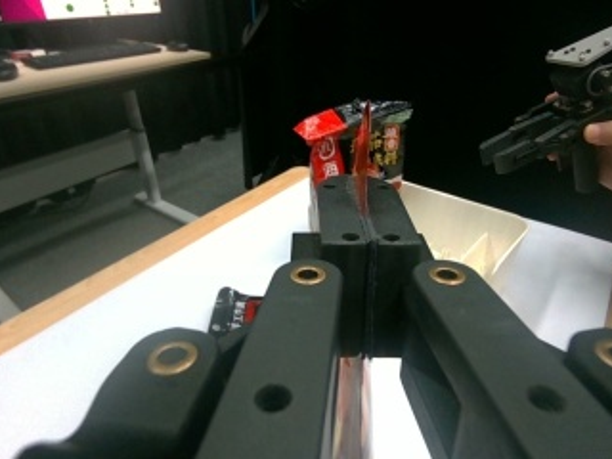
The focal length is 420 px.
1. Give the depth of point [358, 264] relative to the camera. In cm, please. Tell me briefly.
Along the camera's viewing axis, point [358, 264] is 8.7 cm out.
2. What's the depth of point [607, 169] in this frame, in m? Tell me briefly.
Point [607, 169] sits 0.419 m from the camera.
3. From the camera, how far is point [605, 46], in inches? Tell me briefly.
The camera is separated from point [605, 46] by 15.3 in.
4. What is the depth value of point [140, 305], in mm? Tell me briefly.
In camera coordinates, point [140, 305] has a depth of 503 mm.
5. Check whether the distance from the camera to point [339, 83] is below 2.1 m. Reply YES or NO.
YES.
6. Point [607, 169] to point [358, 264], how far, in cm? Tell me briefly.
A string stretched from point [607, 169] to point [358, 264] would measure 45.8 cm.
